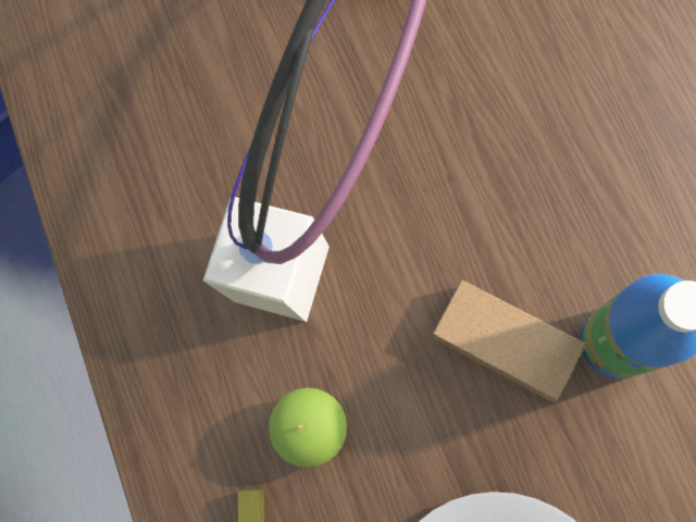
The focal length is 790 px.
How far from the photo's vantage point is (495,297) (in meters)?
0.662

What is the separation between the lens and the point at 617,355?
57.6 centimetres

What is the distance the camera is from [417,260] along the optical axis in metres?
0.709

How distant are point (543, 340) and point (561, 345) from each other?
0.015 m

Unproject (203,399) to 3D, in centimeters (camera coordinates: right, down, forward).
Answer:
(-12.8, 12.3, 70.2)

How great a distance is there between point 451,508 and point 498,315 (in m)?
0.162

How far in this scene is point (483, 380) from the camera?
68.0 centimetres

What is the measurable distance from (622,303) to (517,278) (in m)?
0.160

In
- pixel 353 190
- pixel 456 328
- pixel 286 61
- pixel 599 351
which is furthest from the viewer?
pixel 353 190

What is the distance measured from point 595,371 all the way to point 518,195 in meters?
0.168

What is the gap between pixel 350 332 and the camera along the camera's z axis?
2.301ft

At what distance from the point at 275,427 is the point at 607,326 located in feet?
0.884

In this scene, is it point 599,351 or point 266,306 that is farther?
point 266,306

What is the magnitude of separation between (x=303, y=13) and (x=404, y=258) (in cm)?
27.8

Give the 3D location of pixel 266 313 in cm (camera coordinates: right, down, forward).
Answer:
(-7.3, 4.8, 71.3)

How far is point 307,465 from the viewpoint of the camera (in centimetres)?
64.3

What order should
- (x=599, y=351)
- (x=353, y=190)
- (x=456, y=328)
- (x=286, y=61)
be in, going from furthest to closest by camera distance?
(x=353, y=190), (x=456, y=328), (x=599, y=351), (x=286, y=61)

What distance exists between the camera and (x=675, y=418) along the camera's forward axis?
0.657m

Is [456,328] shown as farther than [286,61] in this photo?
Yes

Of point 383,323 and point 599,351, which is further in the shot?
point 383,323

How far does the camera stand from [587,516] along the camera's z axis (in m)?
0.648

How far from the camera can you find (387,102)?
54.4 centimetres

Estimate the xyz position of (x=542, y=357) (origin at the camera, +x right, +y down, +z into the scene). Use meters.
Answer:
(0.159, 0.079, 0.647)
